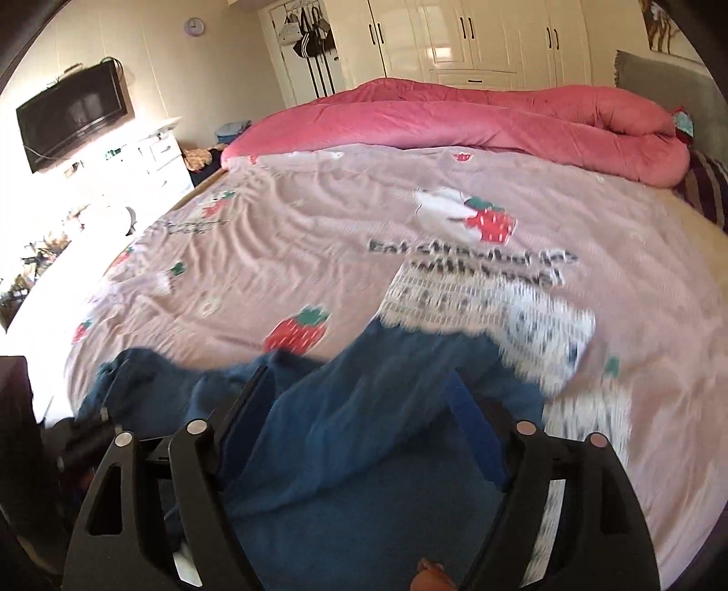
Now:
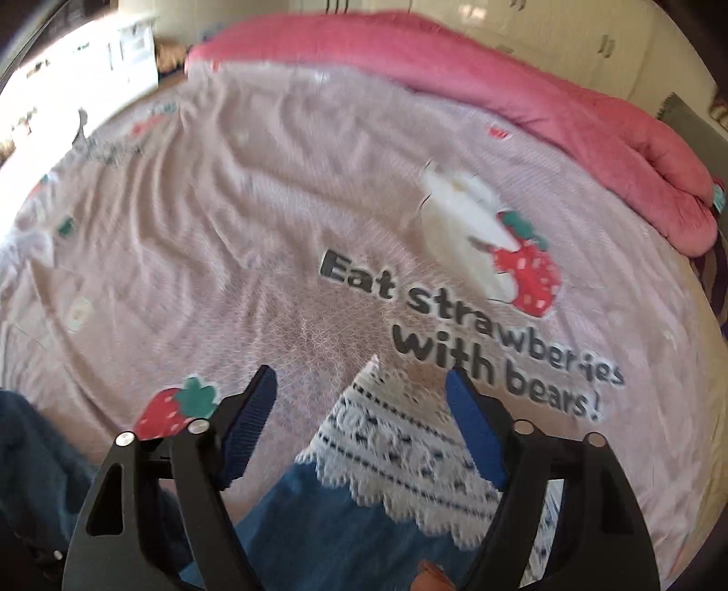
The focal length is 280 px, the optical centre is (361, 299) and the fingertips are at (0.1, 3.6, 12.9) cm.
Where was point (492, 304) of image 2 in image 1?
[467, 243]
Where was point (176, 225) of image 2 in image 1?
[277, 249]
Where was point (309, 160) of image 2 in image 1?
[348, 206]
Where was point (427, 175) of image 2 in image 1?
[417, 195]
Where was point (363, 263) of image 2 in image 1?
[391, 242]
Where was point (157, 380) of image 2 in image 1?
[282, 315]
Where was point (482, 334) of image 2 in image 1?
[463, 255]
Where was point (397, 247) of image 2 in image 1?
[407, 230]
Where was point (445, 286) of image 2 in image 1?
[436, 239]
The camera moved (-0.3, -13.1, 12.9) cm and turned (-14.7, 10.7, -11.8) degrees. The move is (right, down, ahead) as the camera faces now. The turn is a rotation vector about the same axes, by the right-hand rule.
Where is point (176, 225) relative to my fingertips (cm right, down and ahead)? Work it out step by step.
Match in image 1: (277, 249)
Lens distortion: too large to triangulate
Depth: about 19.4 cm
Right of the camera: about -15.7 cm
Down from the camera: about -6.3 cm
From the fingertips = (right, down, depth) - fingertips = (-15.7, -6.3, 19.4) - (0.1, 3.6, 12.9) = (-15.8, -9.9, 6.5) cm
Between the fingers? no
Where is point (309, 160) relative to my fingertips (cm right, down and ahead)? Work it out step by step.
Match in image 1: (348, 206)
Lens distortion: too large to triangulate
Depth: about 24.1 cm
Right of the camera: about -4.9 cm
Down from the camera: about -13.3 cm
From the fingertips = (right, down, depth) - fingertips = (-4.9, -13.3, 24.1) - (0.1, 3.6, 12.9) = (-5.0, -16.9, 11.2) cm
Between the fingers? no
